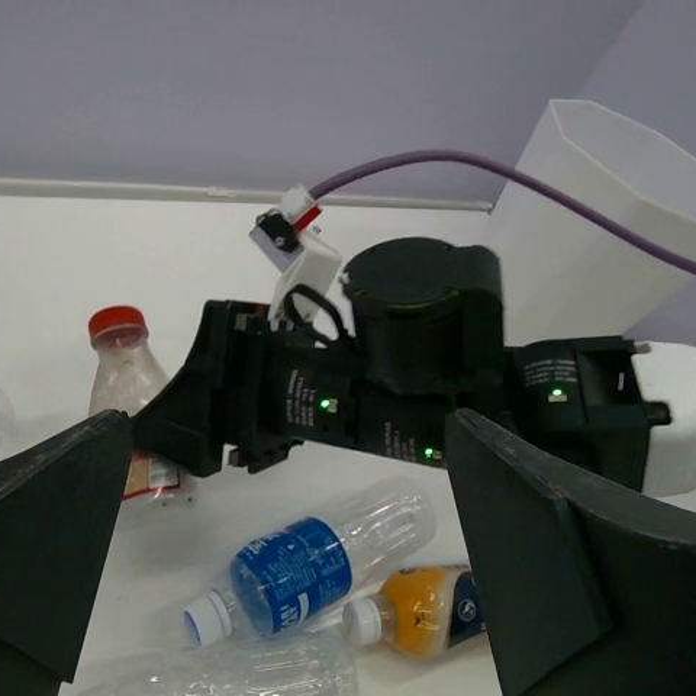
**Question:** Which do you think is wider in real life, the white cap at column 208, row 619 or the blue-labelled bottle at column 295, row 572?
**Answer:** The blue-labelled bottle

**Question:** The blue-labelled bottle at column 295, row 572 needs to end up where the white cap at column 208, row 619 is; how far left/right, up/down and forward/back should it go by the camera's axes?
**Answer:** Left 2.2in / down 0.9in / back 0.8in

